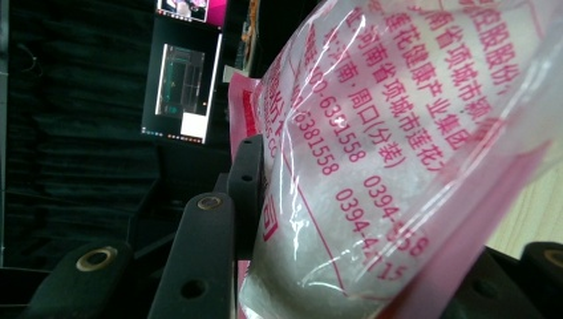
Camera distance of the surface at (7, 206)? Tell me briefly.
The surface at (7, 206) is at a depth of 2.18 m.

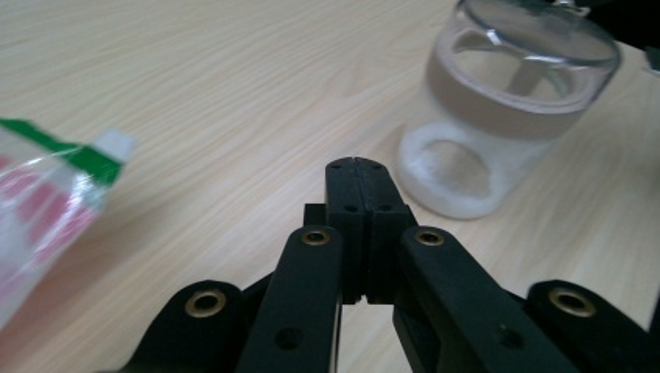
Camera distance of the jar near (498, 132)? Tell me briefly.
The jar near (498, 132) is at a depth of 0.16 m.

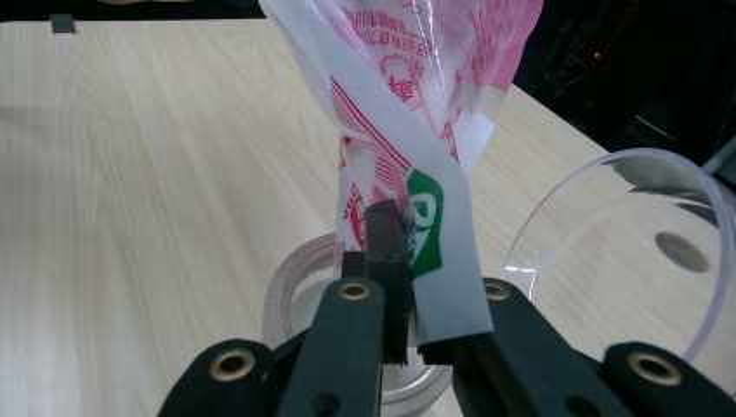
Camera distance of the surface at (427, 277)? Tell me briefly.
The surface at (427, 277) is at a depth of 0.08 m.

